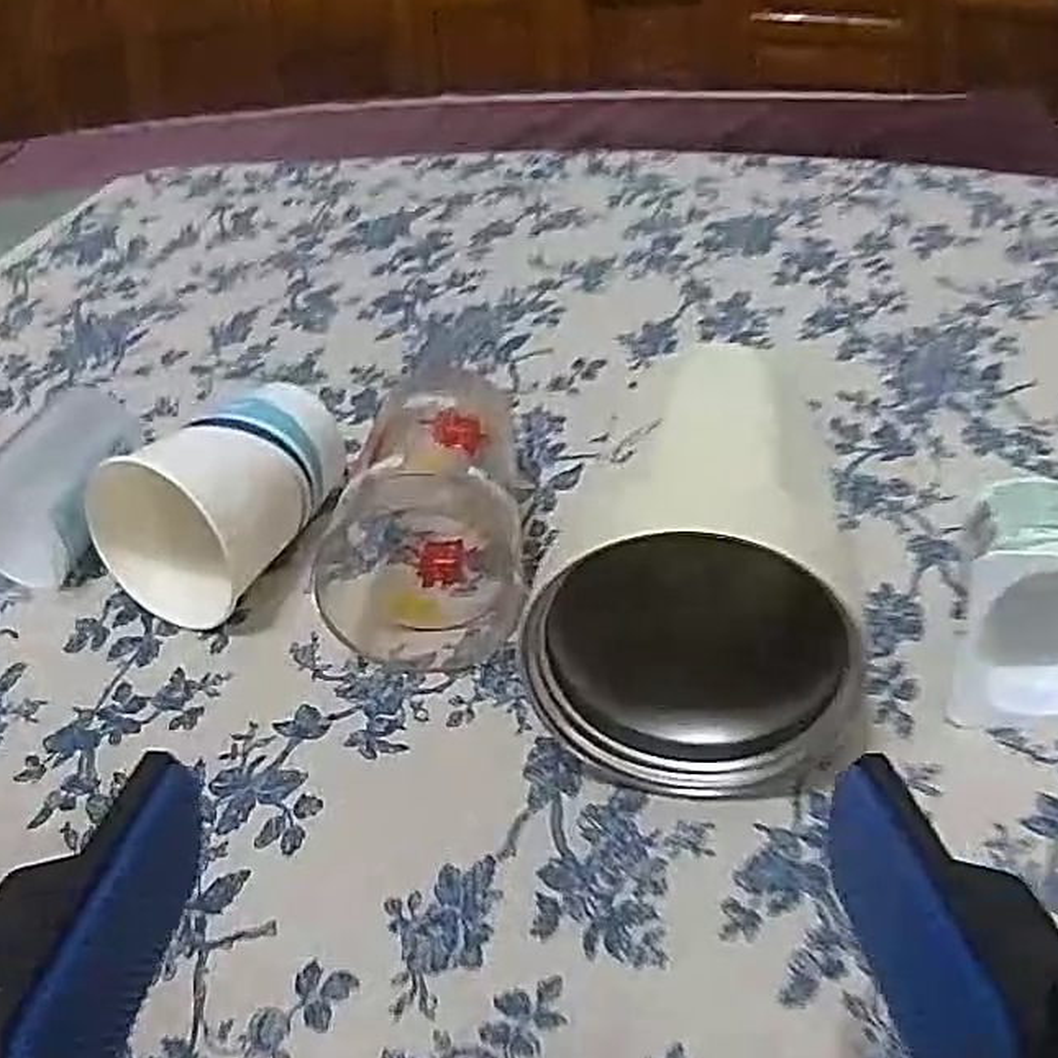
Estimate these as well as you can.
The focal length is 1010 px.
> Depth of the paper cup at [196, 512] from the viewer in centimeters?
33.8
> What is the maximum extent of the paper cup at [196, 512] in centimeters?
10.3
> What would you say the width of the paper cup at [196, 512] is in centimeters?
6.0
